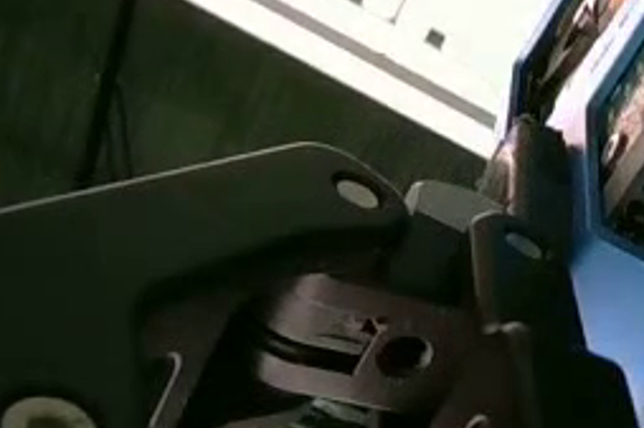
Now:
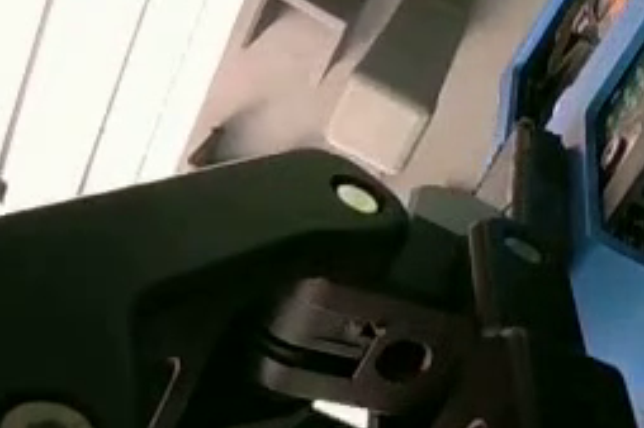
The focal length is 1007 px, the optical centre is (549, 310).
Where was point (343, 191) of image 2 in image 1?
on the gripper
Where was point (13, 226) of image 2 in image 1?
on the gripper
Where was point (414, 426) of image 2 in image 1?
on the gripper
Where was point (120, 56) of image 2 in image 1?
out of view
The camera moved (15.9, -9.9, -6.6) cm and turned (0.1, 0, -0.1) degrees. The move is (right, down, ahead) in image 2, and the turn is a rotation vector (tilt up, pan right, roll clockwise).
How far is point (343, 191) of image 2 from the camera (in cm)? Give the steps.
Match in image 1: it moves with the camera, so can't triangulate
Depth ≈ 10.9 cm
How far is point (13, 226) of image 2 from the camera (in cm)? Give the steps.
Match in image 1: it moves with the camera, so can't triangulate
Depth ≈ 8.3 cm
